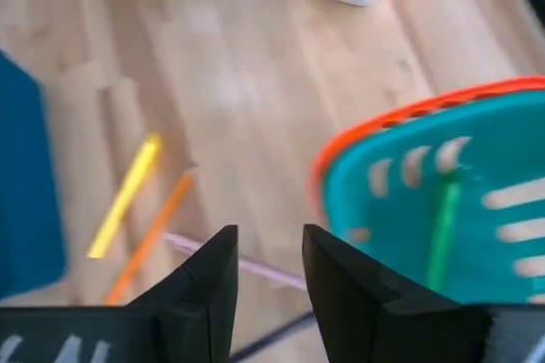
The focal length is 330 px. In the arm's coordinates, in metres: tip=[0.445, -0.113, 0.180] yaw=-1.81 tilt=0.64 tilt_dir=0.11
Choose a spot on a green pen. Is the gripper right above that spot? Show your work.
Green pen: pixel (441, 231)
Where the gripper would land: (307, 251)
Offset right in the image ≈ 0.106 m
Offset up in the image ≈ 0.014 m
Image right, in the arm's axes = (cos(yaw), sin(yaw)) = (cos(-1.81), sin(-1.81)) = (-0.237, -0.972)
Image up, in the arm's axes = (-sin(yaw), cos(yaw)) = (0.972, -0.237)
Move = offset right * image right + offset up * image up = 0.106 * (-0.237, -0.972) + 0.014 * (0.972, -0.237) = (-0.012, -0.106) m
Target = tip + move = (0.445, -0.113) + (-0.012, -0.106) = (0.433, -0.219) m
Length of the move = sqrt((-0.012)^2 + (-0.106)^2) = 0.107 m
Lined up (within 0.02 m)? 0.107 >= 0.02, so no
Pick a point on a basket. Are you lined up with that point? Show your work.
Basket: pixel (389, 203)
Where the gripper would land: (307, 251)
Offset right in the image ≈ 0.069 m
Offset up in the image ≈ 0.038 m
Image right, in the arm's axes = (cos(yaw), sin(yaw)) = (cos(-1.81), sin(-1.81)) = (-0.237, -0.972)
Image up, in the arm's axes = (-sin(yaw), cos(yaw)) = (0.972, -0.237)
Move = offset right * image right + offset up * image up = 0.069 * (-0.237, -0.972) + 0.038 * (0.972, -0.237) = (0.021, -0.076) m
Target = tip + move = (0.445, -0.113) + (0.021, -0.076) = (0.466, -0.189) m
Length of the move = sqrt(0.021^2 + (-0.076)^2) = 0.079 m
Lined up (within 0.02 m)? 0.079 >= 0.02, so no
